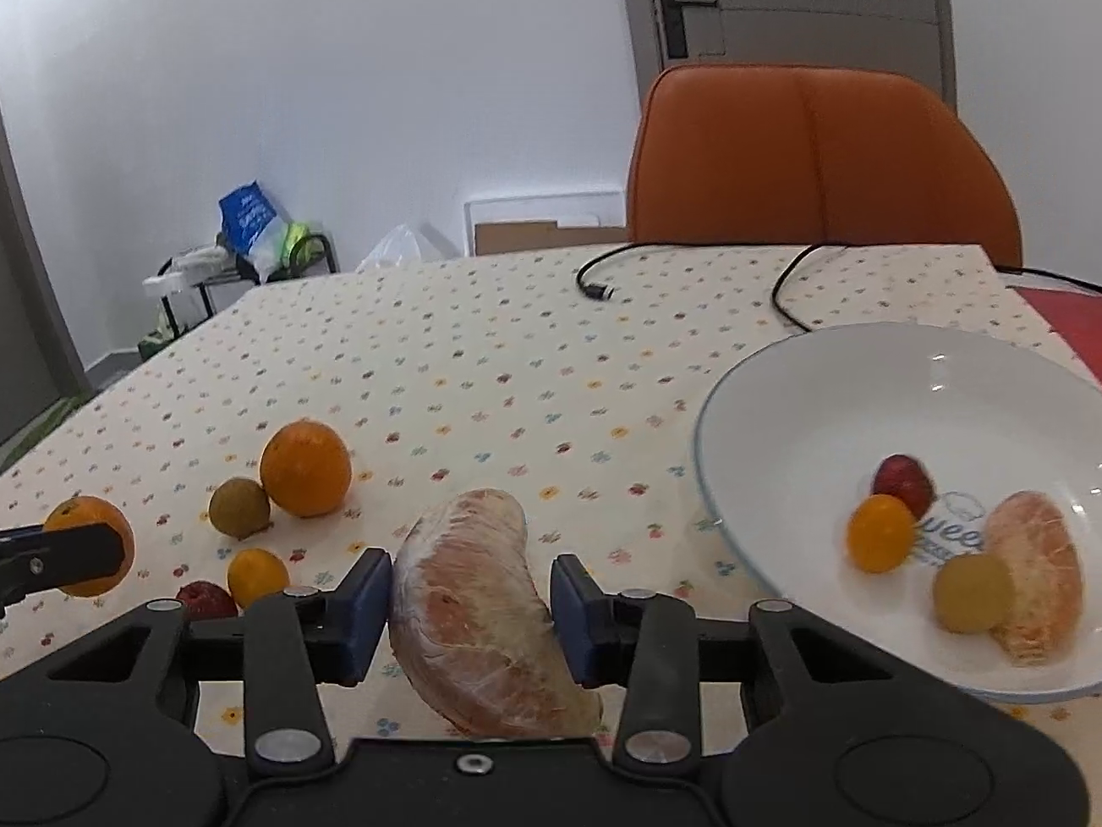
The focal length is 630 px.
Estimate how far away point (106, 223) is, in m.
2.140
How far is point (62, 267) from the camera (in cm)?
225.1
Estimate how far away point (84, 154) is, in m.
1.992
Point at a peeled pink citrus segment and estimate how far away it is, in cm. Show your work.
Location: (465, 574)
Edges: (400, 665), (546, 606)
Size in the image = sqrt((546 - 400)**2 + (665 - 606)**2) = 157 px
Real size ~ 3.1 cm
Depth = focal length * real size / size in the image = 630 * 3.1 / 157 = 12.4 cm
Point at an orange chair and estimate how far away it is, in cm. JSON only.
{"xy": [821, 168], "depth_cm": 57.5}
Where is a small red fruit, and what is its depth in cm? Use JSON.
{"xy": [205, 601], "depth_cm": 20.3}
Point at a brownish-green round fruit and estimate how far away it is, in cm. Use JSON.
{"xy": [239, 507], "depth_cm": 25.4}
